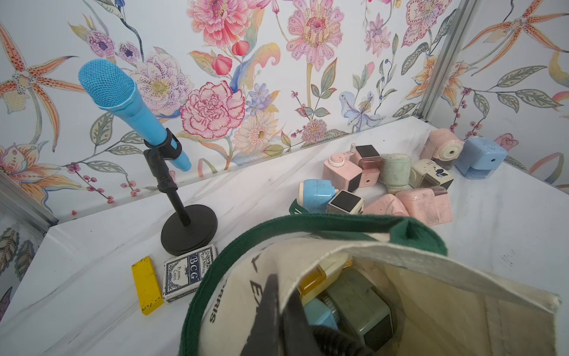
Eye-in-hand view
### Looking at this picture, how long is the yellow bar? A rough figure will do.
9 centimetres

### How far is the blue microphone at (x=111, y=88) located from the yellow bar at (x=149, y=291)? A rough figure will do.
29 centimetres

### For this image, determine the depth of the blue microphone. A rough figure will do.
22 centimetres

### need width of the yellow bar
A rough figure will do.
4 centimetres

